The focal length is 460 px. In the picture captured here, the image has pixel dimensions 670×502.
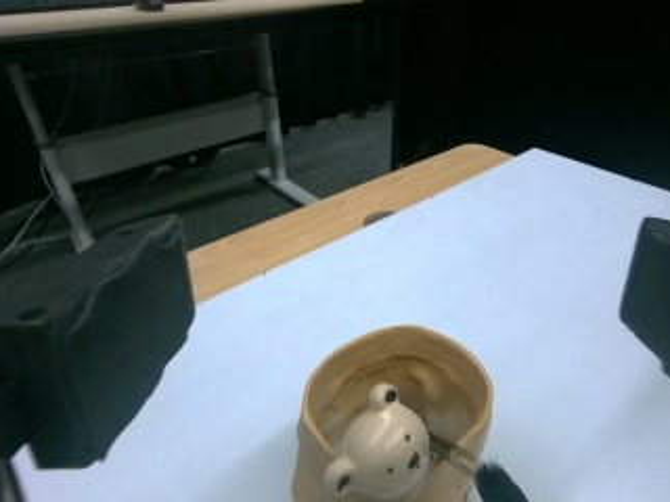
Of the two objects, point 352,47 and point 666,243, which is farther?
point 352,47

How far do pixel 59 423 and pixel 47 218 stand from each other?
2.116 meters

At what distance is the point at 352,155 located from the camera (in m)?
2.218

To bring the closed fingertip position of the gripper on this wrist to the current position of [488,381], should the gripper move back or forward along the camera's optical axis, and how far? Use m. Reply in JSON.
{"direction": "forward", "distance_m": 0.067}

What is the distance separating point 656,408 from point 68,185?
1592 mm

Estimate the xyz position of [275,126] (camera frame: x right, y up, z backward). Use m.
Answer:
(-0.227, 0.483, -1.788)

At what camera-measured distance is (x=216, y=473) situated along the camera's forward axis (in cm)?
23.7

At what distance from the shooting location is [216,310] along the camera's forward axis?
34.2 cm

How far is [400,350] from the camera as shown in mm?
209

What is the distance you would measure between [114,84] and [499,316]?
5.979 ft

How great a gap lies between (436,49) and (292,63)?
1.139 meters

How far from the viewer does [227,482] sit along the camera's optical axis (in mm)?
234

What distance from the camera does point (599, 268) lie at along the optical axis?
1.172 ft

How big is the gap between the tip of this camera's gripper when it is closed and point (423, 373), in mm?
115

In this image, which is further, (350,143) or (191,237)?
(350,143)

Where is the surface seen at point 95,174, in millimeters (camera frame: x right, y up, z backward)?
(-780, 251, -1554)

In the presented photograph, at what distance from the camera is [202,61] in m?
1.908

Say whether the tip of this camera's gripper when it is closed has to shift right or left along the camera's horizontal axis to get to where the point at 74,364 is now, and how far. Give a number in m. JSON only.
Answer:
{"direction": "left", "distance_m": 0.054}

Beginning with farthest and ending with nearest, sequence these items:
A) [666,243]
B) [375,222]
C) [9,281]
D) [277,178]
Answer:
[277,178]
[9,281]
[375,222]
[666,243]

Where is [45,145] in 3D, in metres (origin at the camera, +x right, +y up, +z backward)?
(-0.828, 0.304, -1.373)

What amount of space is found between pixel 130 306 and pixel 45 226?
2059mm

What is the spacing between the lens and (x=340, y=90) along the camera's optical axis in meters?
2.499

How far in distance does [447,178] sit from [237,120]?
137.8cm

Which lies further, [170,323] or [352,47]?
[352,47]

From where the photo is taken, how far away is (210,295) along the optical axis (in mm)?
380

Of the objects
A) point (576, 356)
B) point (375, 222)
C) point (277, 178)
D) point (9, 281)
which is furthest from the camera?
point (277, 178)

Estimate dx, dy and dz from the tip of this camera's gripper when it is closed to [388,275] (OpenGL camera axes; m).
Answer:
(0.024, -0.017, -0.257)
